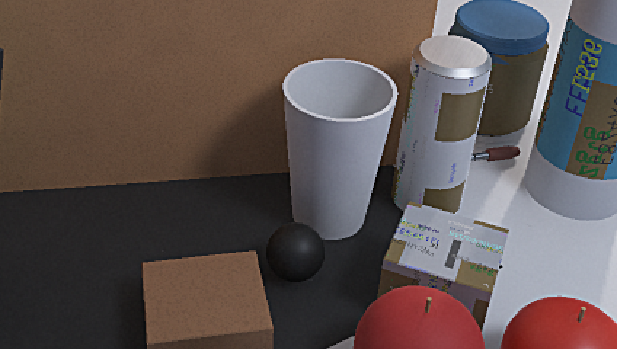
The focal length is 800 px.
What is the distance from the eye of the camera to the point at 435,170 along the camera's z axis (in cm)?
57.1

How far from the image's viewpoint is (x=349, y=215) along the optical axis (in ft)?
1.876

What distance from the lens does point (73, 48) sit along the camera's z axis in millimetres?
538

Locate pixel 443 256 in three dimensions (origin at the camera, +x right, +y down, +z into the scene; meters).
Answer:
(0.083, 0.051, 0.505)

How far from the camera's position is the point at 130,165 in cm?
61.0

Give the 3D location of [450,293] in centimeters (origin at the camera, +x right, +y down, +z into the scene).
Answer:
(8.6, 7.2, 49.7)

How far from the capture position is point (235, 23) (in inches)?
21.62

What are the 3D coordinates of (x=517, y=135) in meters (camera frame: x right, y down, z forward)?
(0.180, -0.034, 0.700)

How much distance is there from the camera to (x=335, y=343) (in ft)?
1.684

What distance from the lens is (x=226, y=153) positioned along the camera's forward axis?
0.620 m

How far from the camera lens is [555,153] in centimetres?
59.9

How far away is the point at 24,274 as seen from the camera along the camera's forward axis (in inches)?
21.34

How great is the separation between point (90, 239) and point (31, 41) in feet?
0.479
